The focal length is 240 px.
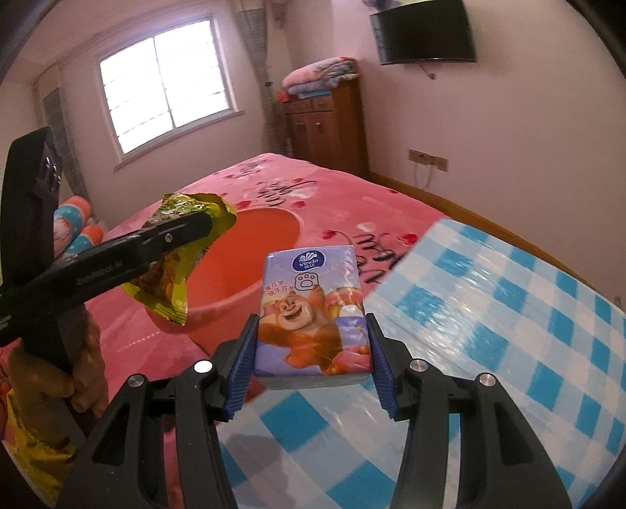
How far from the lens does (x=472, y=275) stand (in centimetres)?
32.4

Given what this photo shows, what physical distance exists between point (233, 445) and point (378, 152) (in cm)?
210.9

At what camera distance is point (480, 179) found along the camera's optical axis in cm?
118.6

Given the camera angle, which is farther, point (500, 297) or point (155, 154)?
point (155, 154)

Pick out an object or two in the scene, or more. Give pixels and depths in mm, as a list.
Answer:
- purple tissue pack [313,308]: 109 mm
- blue-and-white checked cloth [489,332]: 247 mm

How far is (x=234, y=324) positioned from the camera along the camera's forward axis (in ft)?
0.68

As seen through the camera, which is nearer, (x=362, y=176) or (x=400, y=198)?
(x=400, y=198)

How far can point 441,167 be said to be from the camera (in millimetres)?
1410

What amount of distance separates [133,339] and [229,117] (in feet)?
8.16

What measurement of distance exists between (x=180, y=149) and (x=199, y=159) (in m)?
0.26

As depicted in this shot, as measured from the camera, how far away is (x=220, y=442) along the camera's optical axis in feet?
0.65

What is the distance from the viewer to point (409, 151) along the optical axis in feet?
5.18

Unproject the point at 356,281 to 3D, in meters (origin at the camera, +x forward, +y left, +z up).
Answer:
(0.119, -0.021, -0.011)

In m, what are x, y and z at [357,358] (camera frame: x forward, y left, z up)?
(0.093, -0.017, -0.041)

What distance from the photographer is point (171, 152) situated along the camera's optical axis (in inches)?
80.69

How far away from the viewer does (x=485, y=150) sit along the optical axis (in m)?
1.05

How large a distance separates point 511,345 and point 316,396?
0.26 metres

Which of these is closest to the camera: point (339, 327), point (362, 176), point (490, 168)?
point (339, 327)
